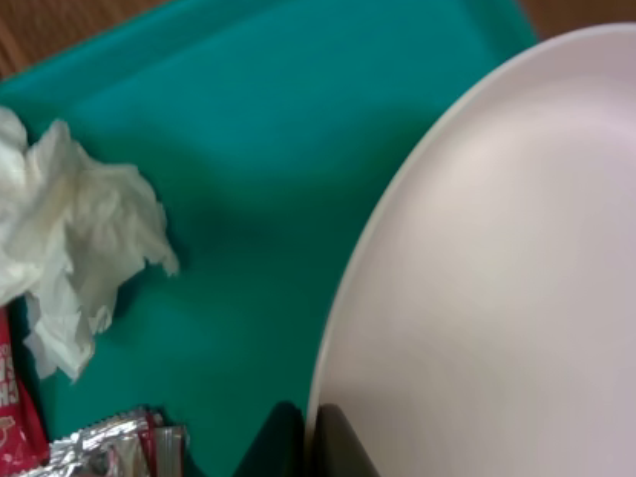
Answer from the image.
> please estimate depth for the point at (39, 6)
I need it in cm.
approx. 21.8 centimetres
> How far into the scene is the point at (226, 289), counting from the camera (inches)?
approx. 8.5 inches
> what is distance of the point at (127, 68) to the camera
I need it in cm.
approx. 21.5 centimetres
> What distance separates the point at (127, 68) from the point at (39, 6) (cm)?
approx. 5.1 centimetres
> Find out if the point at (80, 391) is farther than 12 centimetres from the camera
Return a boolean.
true
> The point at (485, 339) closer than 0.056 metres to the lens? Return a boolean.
false
